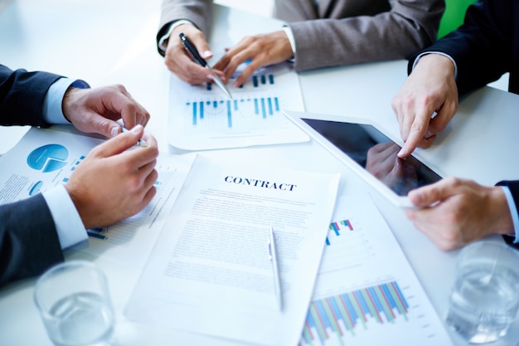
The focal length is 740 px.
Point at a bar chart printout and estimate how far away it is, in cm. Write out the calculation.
Pixel: (235, 114)
Endpoints: (169, 122), (302, 102)
Size in the image = sqrt((302 - 169)^2 + (122 - 102)^2) = 134 px
Real size: about 21.2 cm
Distance = focal length * real size / size in the image = 740 * 21.2 / 134 = 117.1 cm
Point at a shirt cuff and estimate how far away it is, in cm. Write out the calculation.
Pixel: (65, 216)
Endpoints: (54, 187), (75, 243)
Size in the image = sqrt((75 - 54)^2 + (243 - 187)^2) = 60 px
Real size: about 7.4 cm
Distance = focal length * real size / size in the image = 740 * 7.4 / 60 = 91.3 cm
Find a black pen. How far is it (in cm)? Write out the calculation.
Pixel: (202, 62)
Endpoints: (179, 34), (231, 99)
Size in the image = sqrt((231 - 179)^2 + (99 - 34)^2) = 83 px
Real size: about 13.9 cm
Distance = focal length * real size / size in the image = 740 * 13.9 / 83 = 123.9 cm
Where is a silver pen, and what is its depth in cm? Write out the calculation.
Pixel: (275, 268)
Endpoints: (270, 226), (280, 310)
Size in the image = sqrt((280 - 270)^2 + (310 - 226)^2) = 85 px
Real size: about 10.2 cm
Distance = focal length * real size / size in the image = 740 * 10.2 / 85 = 88.8 cm
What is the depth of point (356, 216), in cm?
96.6
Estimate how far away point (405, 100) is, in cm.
110.2
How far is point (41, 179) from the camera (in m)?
1.004
